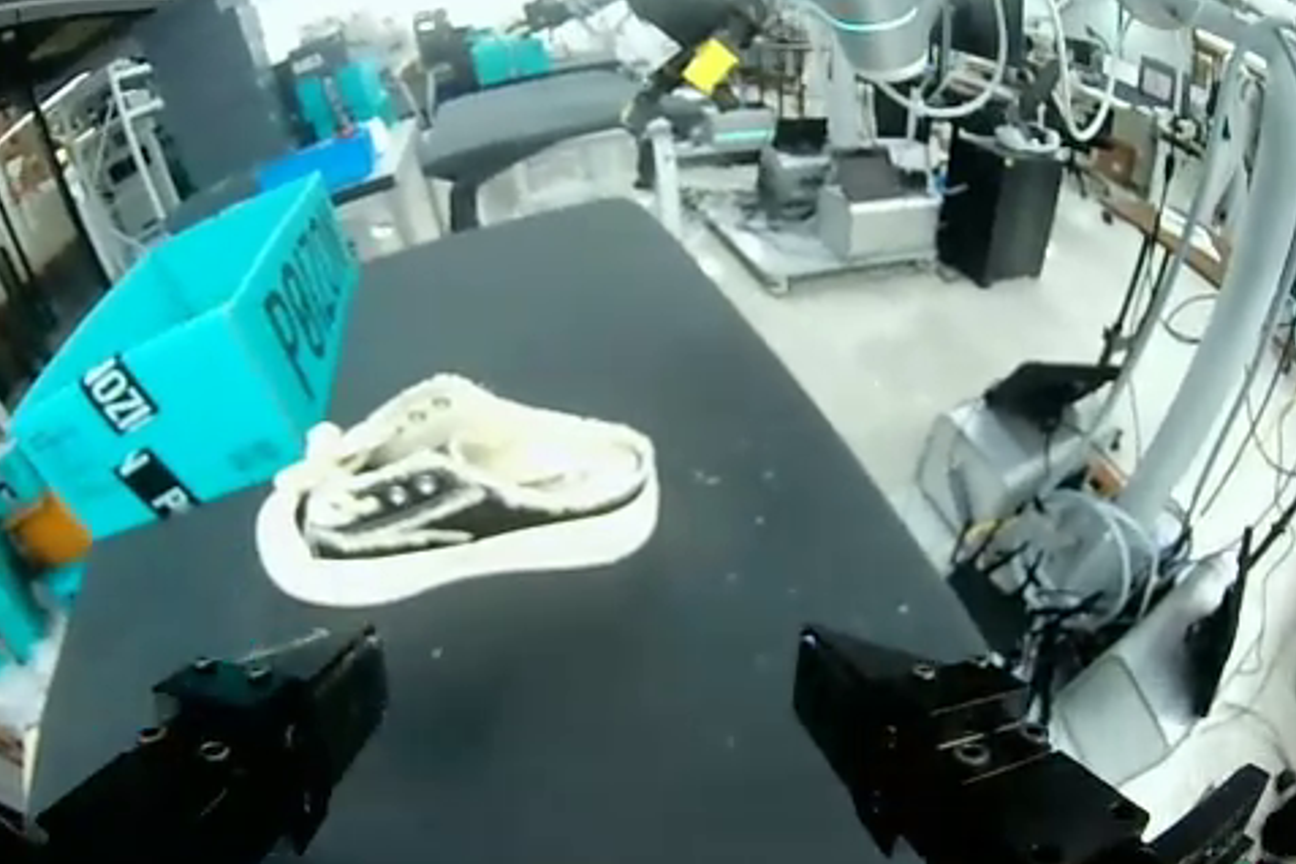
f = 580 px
Question: Verify: width of the shoe located at (457, 482) > 50 millimetres?
Answer: yes

Question: Which one is more in the foreground, the shoebox located at (186, 387) or the shoe located at (457, 482)?
Answer: the shoe

